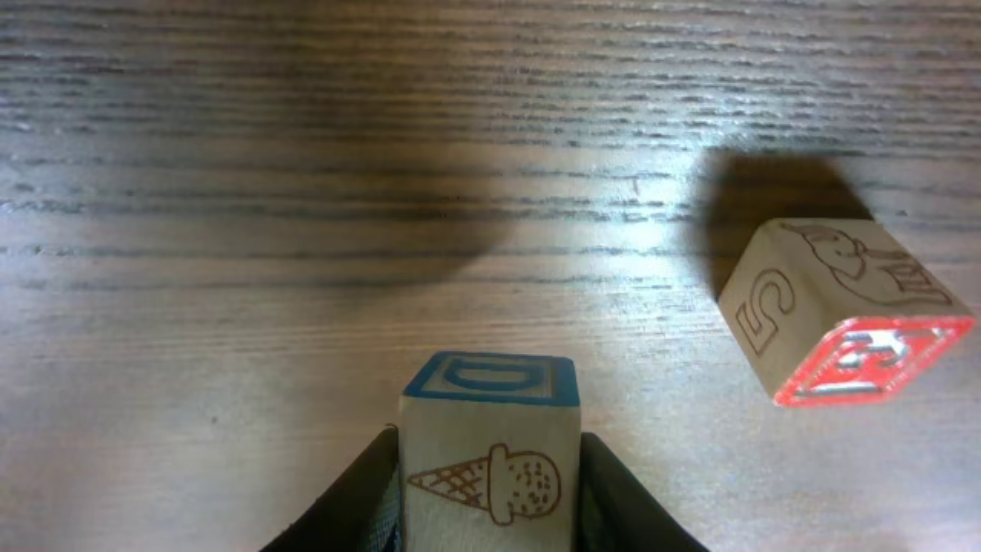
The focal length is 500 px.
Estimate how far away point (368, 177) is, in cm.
9.5
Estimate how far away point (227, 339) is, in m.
0.123
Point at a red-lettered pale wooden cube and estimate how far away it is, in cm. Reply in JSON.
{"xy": [846, 319], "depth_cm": 8.8}
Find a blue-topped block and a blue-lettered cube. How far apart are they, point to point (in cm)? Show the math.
Blue-topped block: pixel (462, 376), depth ≈ 8.8 cm
Blue-lettered cube: pixel (488, 439), depth ≈ 7.6 cm
Offset in the image plane ≈ 0.9 cm
Depth offset = 8.8 − 7.6 = 1.2 cm
Straight-line distance = √(offset in the image plane² + depth offset²) = √(0.9² + 1.2²) = 1.5 cm
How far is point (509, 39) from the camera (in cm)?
8.0
